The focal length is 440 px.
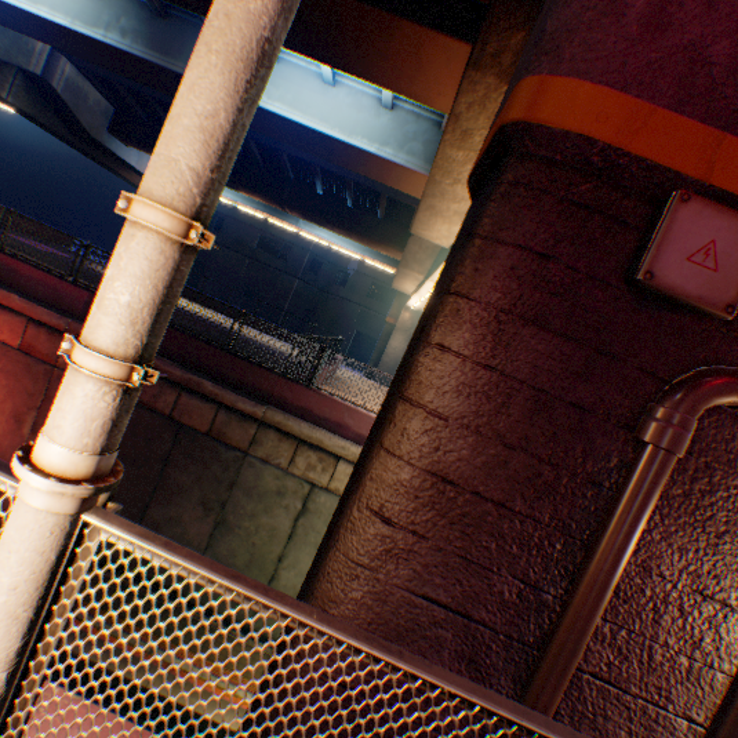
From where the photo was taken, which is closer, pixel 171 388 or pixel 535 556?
pixel 535 556

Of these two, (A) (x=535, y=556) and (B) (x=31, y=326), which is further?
(B) (x=31, y=326)

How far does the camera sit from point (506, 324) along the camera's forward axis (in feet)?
9.66

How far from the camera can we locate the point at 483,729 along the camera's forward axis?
313 centimetres

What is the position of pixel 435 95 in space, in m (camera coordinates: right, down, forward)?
(1.25, -5.25, 8.36)

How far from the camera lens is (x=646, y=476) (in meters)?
2.67

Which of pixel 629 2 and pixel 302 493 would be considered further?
pixel 302 493

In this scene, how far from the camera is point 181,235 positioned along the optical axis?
1.17m

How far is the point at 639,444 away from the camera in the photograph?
276 cm

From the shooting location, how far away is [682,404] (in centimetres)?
265

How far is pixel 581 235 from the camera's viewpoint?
290cm

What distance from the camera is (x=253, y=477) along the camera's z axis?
12290mm

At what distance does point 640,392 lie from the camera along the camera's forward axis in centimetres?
297

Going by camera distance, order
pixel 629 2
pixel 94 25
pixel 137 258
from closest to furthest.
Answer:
pixel 137 258, pixel 629 2, pixel 94 25

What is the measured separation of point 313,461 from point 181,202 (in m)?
11.5

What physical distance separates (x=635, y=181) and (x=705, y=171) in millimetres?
395

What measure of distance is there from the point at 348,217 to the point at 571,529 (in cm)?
2229

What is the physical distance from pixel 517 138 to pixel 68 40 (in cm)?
1677

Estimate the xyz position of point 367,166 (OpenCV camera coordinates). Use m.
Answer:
(-0.08, -6.18, 13.20)

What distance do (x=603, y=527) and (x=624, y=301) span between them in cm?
141

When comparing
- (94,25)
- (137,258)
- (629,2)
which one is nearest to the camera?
(137,258)

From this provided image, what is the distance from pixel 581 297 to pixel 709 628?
2.30 meters

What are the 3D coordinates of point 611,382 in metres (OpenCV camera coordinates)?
(1.56, 0.08, 2.96)
